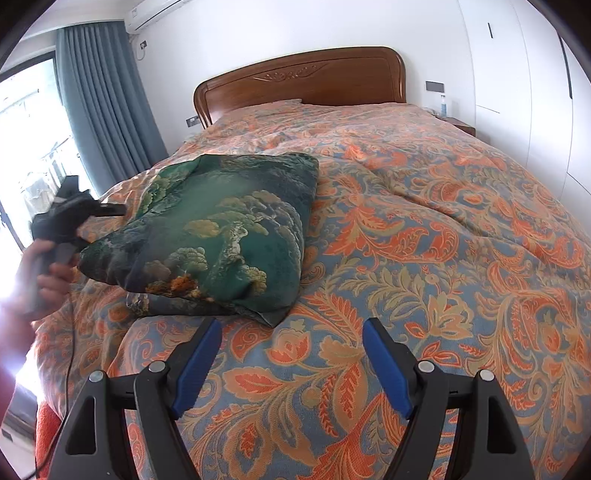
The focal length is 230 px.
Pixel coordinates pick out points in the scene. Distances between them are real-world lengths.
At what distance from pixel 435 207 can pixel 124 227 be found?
1.442ft

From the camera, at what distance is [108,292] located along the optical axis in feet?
0.941

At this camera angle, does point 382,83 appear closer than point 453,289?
No

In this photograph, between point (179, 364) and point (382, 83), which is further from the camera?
point (382, 83)

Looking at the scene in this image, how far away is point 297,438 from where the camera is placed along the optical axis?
0.120m

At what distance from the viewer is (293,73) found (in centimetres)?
150.6

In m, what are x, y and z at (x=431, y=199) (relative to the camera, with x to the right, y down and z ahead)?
(0.233, -0.073, 0.346)

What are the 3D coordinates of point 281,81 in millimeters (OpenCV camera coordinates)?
(-98, -1282, 1548)

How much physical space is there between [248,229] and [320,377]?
6.01 inches

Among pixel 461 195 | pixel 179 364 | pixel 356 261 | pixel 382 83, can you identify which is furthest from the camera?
pixel 382 83

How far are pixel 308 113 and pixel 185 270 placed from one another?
140.6 cm

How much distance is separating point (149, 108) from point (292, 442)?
2770 millimetres

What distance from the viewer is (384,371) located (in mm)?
81

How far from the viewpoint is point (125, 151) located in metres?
1.593

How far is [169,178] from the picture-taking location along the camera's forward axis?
309mm

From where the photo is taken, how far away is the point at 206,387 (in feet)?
0.532

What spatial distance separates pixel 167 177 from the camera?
312 millimetres

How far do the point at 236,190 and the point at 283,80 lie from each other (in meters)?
1.768

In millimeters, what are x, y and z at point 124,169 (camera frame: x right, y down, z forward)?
(-1556, -682, 1624)

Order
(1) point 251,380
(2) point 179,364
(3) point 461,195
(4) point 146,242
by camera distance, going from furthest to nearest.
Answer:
1. (3) point 461,195
2. (4) point 146,242
3. (1) point 251,380
4. (2) point 179,364

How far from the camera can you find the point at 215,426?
13.0cm

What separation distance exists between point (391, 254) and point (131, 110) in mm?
2558

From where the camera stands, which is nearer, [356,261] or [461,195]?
[356,261]
